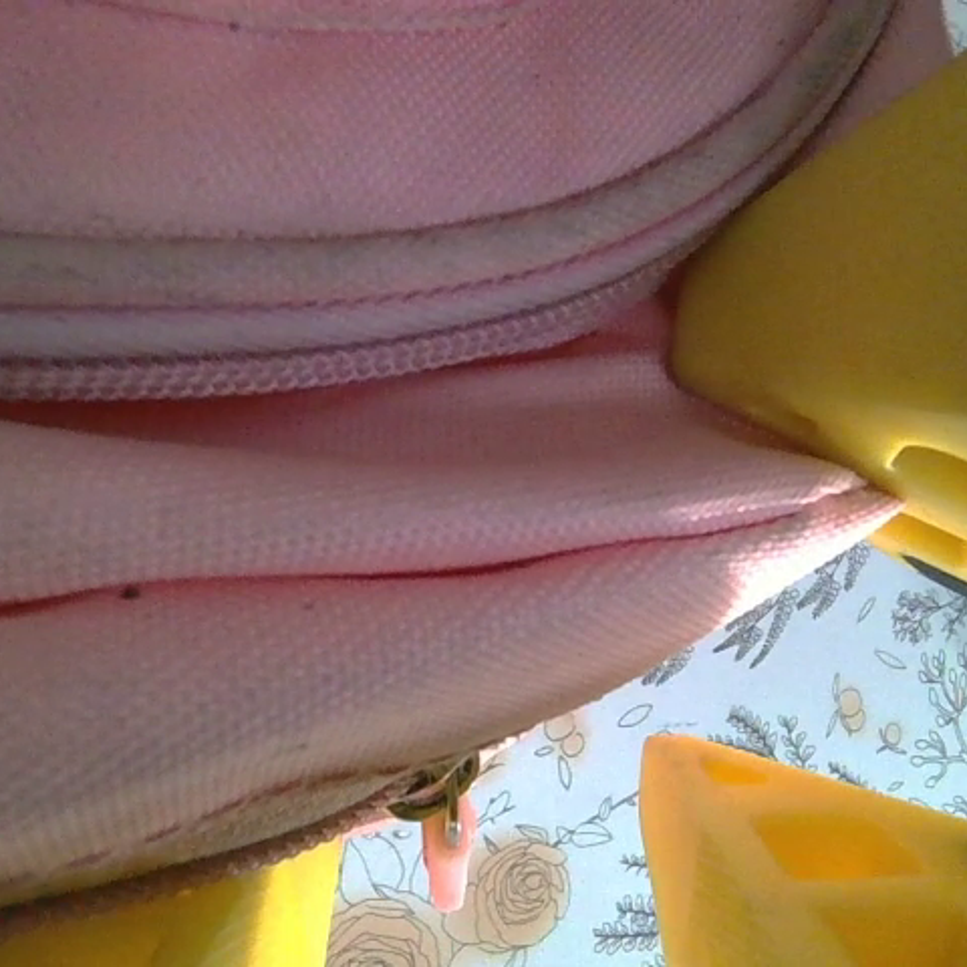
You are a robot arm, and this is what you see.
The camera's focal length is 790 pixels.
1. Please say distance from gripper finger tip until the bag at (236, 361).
5.8 cm
